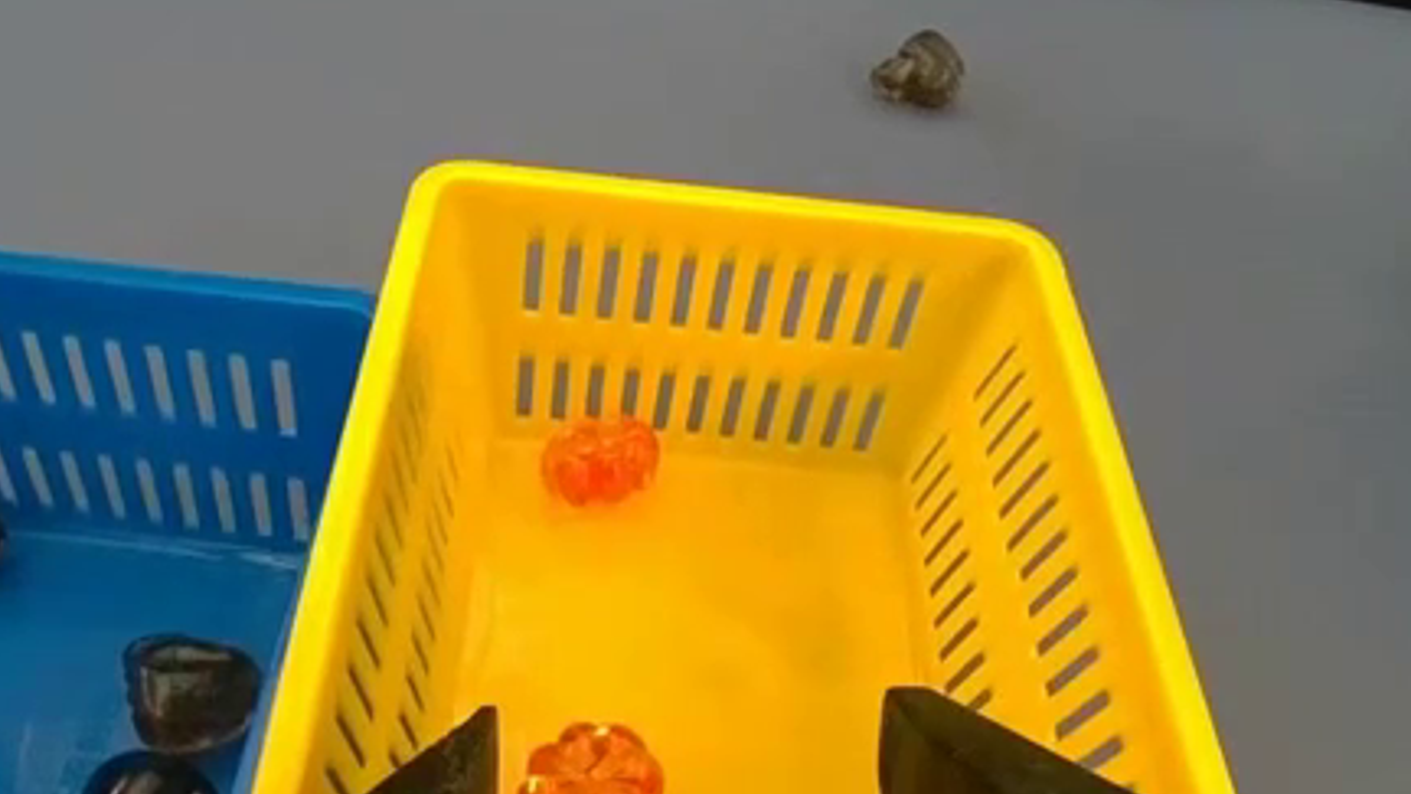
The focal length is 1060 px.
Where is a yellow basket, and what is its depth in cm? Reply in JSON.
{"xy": [880, 534], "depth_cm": 21.2}
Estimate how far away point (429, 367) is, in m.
0.17
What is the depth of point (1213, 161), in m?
0.30
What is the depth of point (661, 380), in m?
0.21
